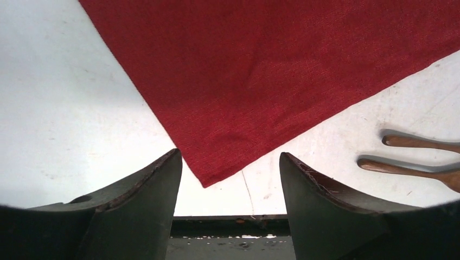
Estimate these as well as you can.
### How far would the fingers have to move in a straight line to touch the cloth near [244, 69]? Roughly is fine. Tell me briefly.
The cloth near [244, 69] lies roughly 9 cm from the fingertips.

